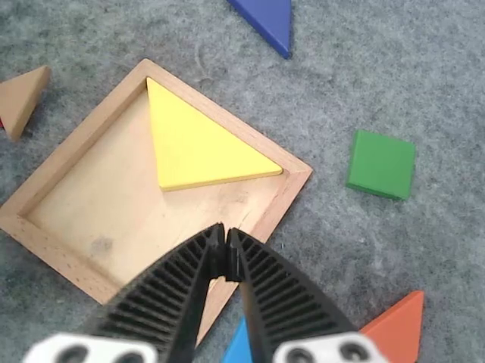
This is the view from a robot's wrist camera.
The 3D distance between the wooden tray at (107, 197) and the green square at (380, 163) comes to 0.157 meters.
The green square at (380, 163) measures 0.038 meters across.
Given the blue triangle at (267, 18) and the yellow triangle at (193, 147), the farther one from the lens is the blue triangle.
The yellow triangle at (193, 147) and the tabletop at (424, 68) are 0.168 meters apart.
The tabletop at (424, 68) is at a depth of 0.235 meters.
